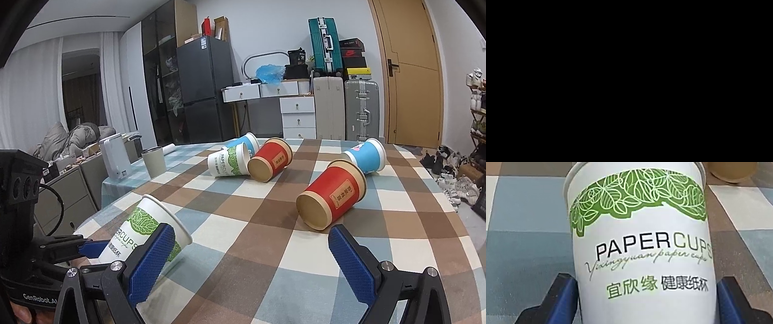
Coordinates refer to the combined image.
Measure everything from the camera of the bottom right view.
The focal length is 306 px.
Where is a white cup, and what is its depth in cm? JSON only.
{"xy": [644, 247], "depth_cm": 11.5}
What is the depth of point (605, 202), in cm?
12.6
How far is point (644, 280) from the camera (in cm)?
11.0
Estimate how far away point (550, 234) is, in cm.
22.9
